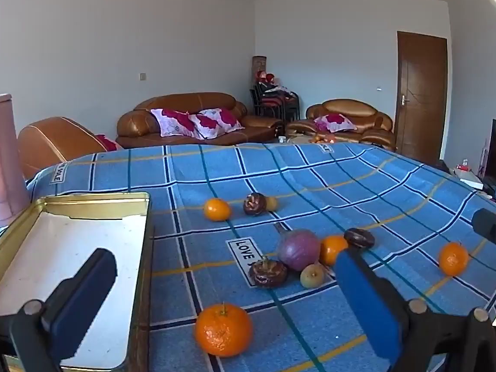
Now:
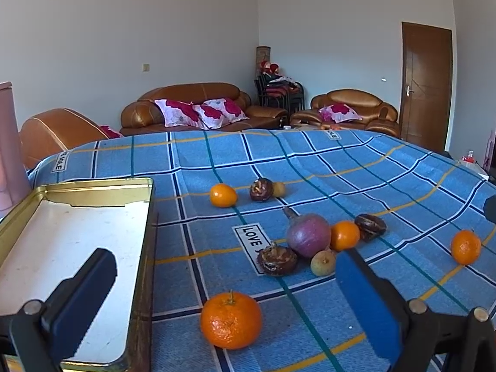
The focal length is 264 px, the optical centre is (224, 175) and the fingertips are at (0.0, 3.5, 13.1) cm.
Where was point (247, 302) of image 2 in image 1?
[239, 313]
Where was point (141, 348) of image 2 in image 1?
[140, 355]
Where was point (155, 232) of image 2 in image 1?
[151, 245]
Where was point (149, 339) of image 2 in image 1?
[147, 347]
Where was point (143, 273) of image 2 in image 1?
[142, 285]
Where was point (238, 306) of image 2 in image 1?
[230, 317]
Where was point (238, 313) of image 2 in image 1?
[230, 323]
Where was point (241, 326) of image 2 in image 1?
[233, 335]
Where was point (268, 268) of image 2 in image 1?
[260, 281]
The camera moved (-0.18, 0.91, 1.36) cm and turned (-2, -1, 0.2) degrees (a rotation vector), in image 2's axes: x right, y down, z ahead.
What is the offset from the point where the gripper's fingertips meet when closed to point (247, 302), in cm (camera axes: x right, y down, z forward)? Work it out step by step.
Same point in image 1: (239, 313)
Lens distortion: too large to triangulate
Estimated depth ≈ 17.8 cm
Right of the camera ≈ 1.7 cm
Down from the camera ≈ 9.3 cm
Offset = (right, down, depth) - fingertips = (1.7, 9.3, 17.8) - (0.0, 3.5, 13.1) = (1.7, 5.8, 4.7) cm
Between the fingers? no
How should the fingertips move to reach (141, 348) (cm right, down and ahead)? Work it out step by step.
Same point in image 1: (140, 355)
Lens distortion: too large to triangulate
Estimated depth ≈ 14.3 cm
Right of the camera ≈ -5.6 cm
Down from the camera ≈ 11.6 cm
Offset = (right, down, depth) - fingertips = (-5.6, 11.6, 14.3) - (0.0, 3.5, 13.1) = (-5.6, 8.1, 1.2) cm
Between the fingers? no
